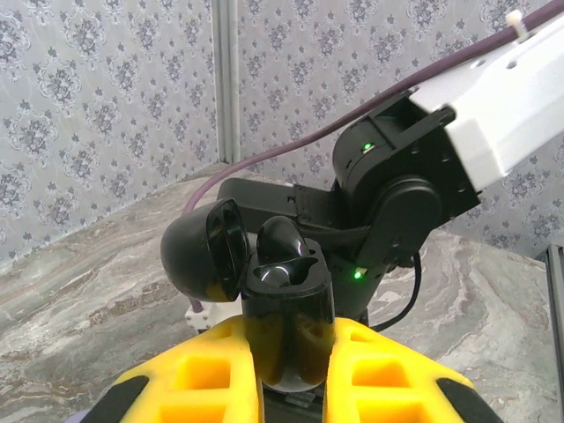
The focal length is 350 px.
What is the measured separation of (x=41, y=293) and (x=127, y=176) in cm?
28.2

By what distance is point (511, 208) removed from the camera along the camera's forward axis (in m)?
0.63

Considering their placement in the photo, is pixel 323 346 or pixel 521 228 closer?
pixel 323 346

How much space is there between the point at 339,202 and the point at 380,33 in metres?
0.52

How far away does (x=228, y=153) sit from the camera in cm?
90.7

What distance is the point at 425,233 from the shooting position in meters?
0.19

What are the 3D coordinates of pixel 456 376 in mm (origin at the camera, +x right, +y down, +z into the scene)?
(31, 30, 62)

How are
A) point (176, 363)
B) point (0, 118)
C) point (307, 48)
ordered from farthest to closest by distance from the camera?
point (307, 48) → point (0, 118) → point (176, 363)

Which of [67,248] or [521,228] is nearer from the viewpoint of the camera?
[67,248]

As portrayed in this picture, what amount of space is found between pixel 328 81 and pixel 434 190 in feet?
1.96

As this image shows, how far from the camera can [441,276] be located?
0.53 metres

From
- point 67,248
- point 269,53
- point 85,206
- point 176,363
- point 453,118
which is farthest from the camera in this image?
point 269,53

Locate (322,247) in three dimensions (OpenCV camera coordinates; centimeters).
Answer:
(2.2, 2.2, 21.4)

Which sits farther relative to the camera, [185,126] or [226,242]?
[185,126]

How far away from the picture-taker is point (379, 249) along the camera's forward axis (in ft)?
0.64

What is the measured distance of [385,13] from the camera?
608 millimetres

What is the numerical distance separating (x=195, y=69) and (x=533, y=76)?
708 millimetres

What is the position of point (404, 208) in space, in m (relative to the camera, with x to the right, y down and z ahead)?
(0.061, -0.002, 0.179)

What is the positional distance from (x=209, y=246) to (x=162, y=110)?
28.10 inches

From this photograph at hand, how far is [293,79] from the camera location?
749mm

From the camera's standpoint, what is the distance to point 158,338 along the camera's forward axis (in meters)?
0.41

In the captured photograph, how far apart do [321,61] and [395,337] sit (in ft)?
1.78

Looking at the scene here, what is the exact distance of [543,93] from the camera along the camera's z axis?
0.17 metres
